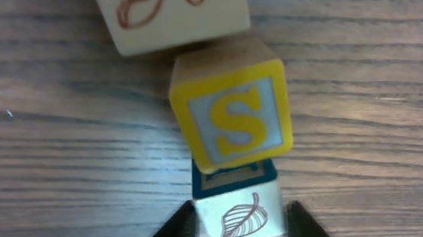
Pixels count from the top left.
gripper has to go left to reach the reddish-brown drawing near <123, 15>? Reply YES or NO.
YES
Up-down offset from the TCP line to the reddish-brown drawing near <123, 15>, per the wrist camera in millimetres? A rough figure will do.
Jog 70 millimetres up.
